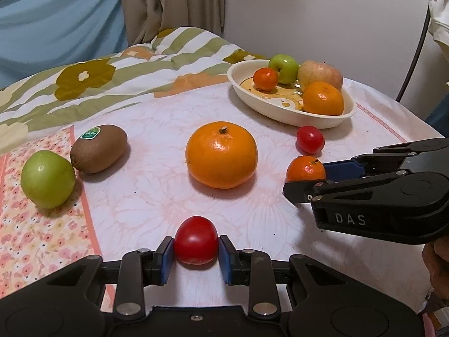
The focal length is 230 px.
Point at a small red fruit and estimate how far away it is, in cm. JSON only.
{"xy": [196, 238], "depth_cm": 13.9}
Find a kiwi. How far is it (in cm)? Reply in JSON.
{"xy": [100, 147], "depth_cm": 19.7}
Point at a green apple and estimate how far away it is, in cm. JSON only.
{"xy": [48, 176], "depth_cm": 16.5}
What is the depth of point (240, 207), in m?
0.190
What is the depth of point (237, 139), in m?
0.177
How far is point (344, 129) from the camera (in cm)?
27.3
